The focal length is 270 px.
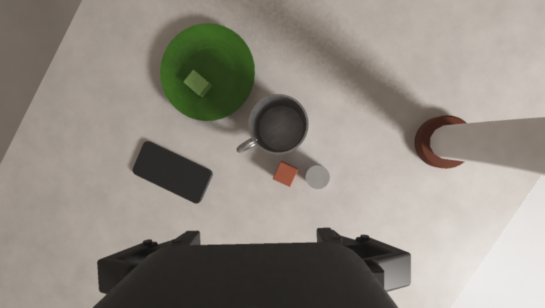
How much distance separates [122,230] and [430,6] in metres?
0.69

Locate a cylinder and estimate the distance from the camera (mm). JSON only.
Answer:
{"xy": [317, 176], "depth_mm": 442}

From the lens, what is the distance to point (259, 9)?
0.47 metres

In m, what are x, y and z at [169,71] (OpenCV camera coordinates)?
(-0.185, -0.148, 0.477)

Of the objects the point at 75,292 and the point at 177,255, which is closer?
the point at 177,255

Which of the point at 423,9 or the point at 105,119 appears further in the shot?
the point at 105,119

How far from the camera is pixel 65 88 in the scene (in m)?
0.51

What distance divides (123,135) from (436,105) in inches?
22.49

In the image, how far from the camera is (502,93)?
1.484 ft

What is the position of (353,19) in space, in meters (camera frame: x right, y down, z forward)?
(0.141, -0.236, 0.465)

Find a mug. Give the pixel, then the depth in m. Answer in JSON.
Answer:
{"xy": [276, 125], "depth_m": 0.479}

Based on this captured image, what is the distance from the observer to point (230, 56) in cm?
47.8

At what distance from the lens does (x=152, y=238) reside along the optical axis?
1.673 ft

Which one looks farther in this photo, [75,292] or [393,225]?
[75,292]

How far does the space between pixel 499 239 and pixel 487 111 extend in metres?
1.08

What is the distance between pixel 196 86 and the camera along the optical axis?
466 mm

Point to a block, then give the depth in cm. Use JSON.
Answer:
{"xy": [285, 173], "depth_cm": 45.2}

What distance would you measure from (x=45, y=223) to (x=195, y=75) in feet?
1.38

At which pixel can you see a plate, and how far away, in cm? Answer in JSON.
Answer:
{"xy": [213, 64], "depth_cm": 48.2}

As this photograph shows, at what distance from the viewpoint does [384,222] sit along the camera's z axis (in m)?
0.48

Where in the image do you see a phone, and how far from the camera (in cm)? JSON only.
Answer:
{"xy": [172, 172], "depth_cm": 49.2}

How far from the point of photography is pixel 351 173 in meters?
0.48
